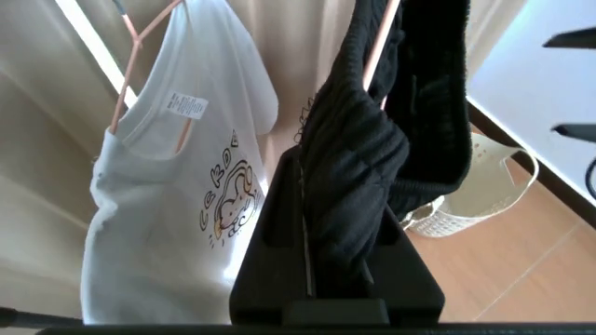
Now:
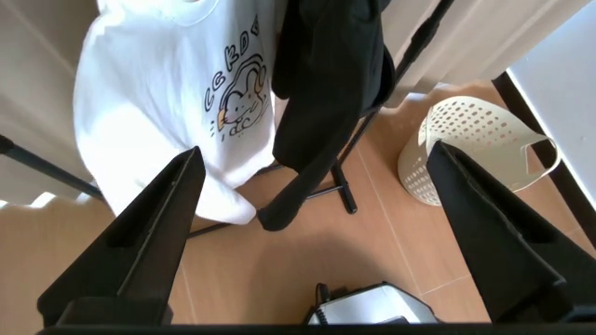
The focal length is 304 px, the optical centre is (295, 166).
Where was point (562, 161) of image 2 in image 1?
[541, 164]
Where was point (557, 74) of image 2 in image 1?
[506, 89]
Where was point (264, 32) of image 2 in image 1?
[243, 139]
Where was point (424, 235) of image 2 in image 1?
[440, 270]
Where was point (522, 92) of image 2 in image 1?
[483, 110]
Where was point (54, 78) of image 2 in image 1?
[48, 226]
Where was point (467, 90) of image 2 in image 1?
hidden
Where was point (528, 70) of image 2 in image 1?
[480, 90]
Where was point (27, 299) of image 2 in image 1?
out of view
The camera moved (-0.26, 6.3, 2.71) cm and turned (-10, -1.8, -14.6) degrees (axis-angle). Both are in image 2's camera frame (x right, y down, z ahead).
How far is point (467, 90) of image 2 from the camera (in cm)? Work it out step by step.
Match in image 1: hidden, so can't triangulate
Depth ≈ 155.5 cm
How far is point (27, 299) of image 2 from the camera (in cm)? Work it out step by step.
Match in image 1: out of view, so can't triangulate
Depth ≈ 109.8 cm
